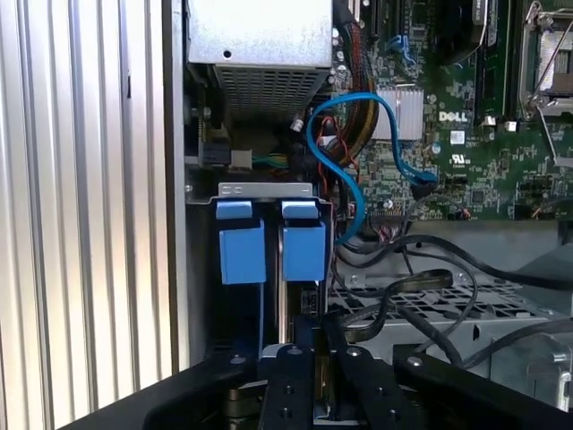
what depth is pixel (242, 83) at 17.7 cm
Is pixel (145, 160) out past 38 cm from the camera? no
More than 20 cm between the camera and pixel (299, 132)? yes
